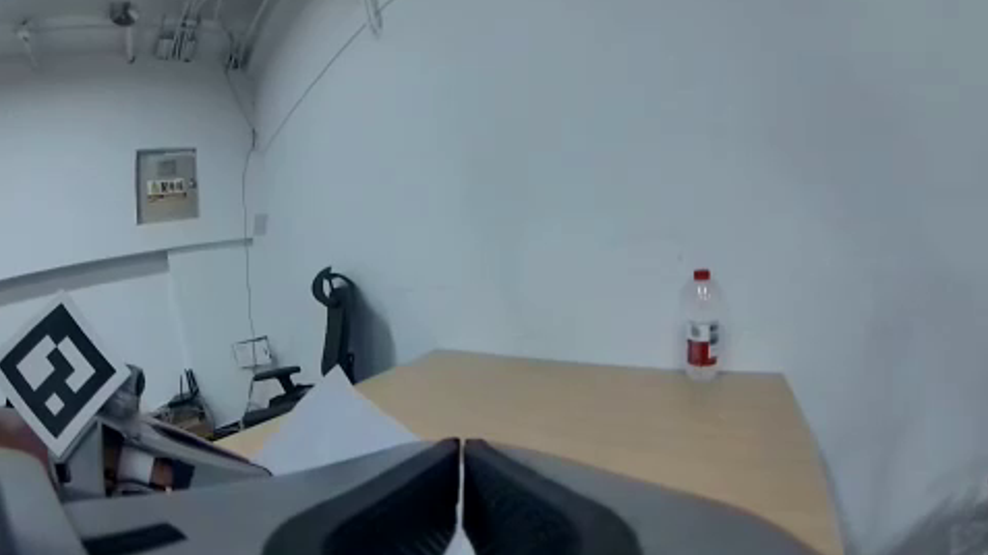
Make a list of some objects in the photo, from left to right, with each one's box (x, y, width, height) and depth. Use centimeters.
electrical panel box: [232, 335, 41, 36]; 203.6 cm
black office chair: [242, 267, 114, 160]; 128.3 cm
plastic bottle: [684, 269, 39, 112]; 53.7 cm

